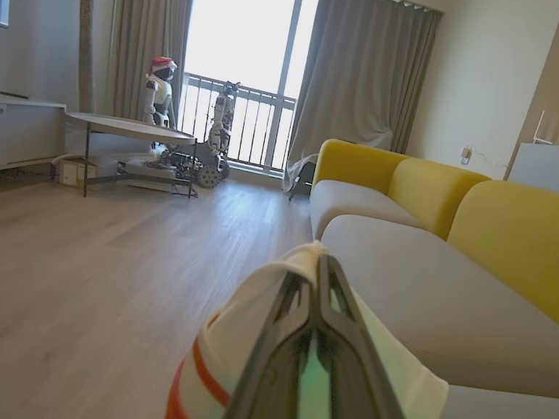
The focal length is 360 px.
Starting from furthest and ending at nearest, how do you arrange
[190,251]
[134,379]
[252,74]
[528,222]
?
1. [252,74]
2. [190,251]
3. [528,222]
4. [134,379]

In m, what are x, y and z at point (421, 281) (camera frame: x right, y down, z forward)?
(0.383, 0.194, 0.936)

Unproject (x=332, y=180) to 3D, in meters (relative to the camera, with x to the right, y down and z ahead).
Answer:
(0.421, -0.233, 2.834)

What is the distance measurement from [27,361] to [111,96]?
2.926 m

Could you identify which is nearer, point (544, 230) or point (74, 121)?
point (544, 230)

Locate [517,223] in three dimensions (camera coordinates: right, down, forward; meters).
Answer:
(0.822, 0.049, 1.168)

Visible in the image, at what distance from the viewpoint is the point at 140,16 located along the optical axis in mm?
3294

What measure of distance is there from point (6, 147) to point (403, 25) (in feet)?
11.394

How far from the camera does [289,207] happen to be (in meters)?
3.082

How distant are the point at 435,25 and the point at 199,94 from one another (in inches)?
99.02

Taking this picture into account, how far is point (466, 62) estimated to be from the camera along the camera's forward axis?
2.674 m

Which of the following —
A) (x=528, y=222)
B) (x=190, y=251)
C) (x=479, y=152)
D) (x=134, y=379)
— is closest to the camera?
(x=134, y=379)

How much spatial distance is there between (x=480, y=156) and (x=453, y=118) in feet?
2.215

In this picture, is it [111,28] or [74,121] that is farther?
[111,28]

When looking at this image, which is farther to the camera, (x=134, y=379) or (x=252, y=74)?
(x=252, y=74)

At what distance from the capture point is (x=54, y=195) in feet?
7.193

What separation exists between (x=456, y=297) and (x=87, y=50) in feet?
9.246

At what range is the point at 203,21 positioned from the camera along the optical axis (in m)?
3.684

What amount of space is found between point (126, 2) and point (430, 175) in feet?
10.030

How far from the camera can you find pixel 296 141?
3740 millimetres

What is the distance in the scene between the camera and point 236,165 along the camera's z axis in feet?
12.925

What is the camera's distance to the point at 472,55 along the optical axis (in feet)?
8.534

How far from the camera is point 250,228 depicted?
7.548ft
